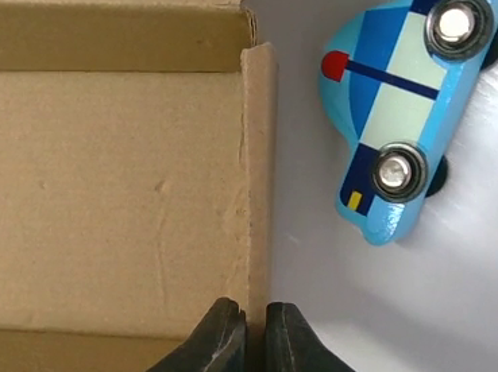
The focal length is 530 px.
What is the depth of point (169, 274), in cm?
17.8
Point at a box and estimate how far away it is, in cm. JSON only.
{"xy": [57, 89], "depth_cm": 17.0}
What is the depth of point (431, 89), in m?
0.137
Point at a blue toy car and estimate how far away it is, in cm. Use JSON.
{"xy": [401, 66], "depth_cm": 14.0}
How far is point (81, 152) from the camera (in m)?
0.173
